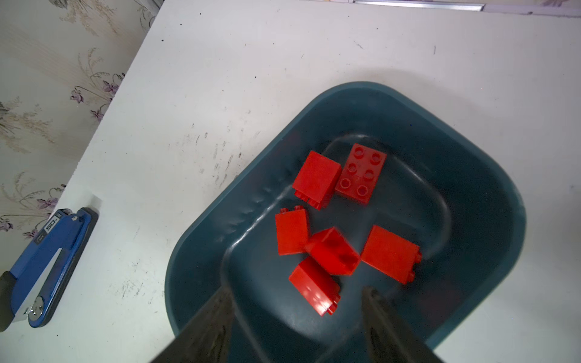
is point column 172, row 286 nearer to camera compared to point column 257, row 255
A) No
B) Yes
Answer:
B
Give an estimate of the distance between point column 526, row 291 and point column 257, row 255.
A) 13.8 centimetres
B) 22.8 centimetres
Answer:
B
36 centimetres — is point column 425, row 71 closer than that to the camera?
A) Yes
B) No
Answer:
A
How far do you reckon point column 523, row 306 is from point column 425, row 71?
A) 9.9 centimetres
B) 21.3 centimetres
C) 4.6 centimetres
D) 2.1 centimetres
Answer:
B
